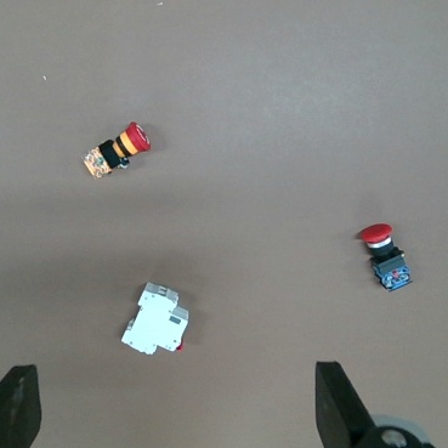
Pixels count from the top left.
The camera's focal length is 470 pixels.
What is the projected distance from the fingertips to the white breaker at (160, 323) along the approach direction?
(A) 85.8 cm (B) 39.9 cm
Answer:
(B) 39.9 cm
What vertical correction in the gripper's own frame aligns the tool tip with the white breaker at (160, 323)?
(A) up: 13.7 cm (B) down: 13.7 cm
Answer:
(B) down: 13.7 cm
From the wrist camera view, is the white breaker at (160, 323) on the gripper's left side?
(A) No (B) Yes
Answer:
(B) Yes
